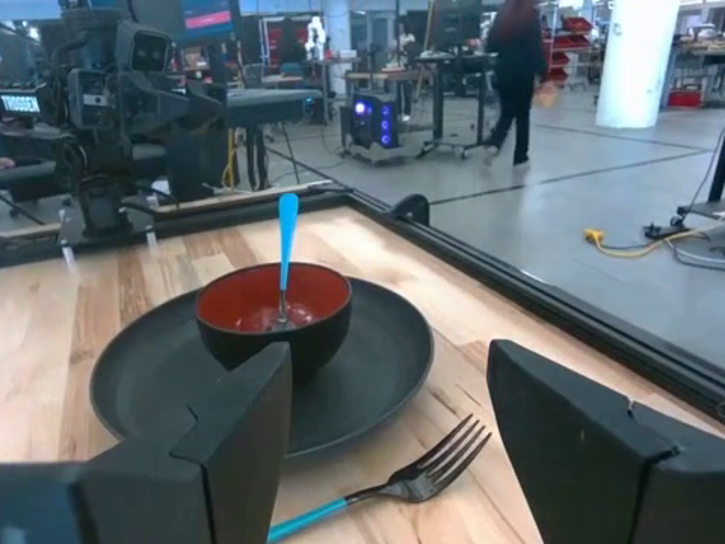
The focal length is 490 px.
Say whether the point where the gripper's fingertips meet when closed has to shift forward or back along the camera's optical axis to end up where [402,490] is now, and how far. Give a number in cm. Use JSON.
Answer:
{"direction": "forward", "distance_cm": 16.7}

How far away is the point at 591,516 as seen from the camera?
70 mm

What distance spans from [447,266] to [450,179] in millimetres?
3889

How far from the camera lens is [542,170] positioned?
444.2cm

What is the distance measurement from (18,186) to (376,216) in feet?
2.182

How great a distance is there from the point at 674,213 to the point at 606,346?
3.488 m

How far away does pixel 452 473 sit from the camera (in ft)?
0.952

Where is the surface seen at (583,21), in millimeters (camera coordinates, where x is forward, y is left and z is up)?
(5691, -2530, 2862)

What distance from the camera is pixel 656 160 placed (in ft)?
14.910

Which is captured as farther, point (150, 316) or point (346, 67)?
point (346, 67)

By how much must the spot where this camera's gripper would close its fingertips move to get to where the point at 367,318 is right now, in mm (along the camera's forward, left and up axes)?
(326, 2, -22)

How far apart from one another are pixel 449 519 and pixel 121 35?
56.2cm

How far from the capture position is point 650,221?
3.230 metres

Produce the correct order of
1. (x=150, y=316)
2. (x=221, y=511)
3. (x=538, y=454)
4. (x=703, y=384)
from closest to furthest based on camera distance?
1. (x=221, y=511)
2. (x=538, y=454)
3. (x=703, y=384)
4. (x=150, y=316)

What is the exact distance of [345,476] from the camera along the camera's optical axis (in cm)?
29.1

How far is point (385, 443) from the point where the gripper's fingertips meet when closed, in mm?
226

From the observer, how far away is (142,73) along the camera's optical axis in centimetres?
50.4

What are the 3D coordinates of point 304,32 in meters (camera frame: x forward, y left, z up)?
(5.202, 0.623, 2.548)

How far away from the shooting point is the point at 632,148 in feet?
16.353

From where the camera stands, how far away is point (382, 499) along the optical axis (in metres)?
0.277

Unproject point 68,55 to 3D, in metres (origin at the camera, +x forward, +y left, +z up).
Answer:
(0.538, 0.331, 0.244)

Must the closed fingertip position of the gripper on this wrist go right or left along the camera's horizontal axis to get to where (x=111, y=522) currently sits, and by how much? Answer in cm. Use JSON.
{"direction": "left", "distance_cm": 2.7}

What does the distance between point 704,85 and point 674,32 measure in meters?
1.004

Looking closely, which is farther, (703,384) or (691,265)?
(691,265)

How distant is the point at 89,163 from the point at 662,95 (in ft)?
21.260

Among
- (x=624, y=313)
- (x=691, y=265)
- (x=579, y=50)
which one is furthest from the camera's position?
(x=579, y=50)

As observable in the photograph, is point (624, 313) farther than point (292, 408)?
Yes
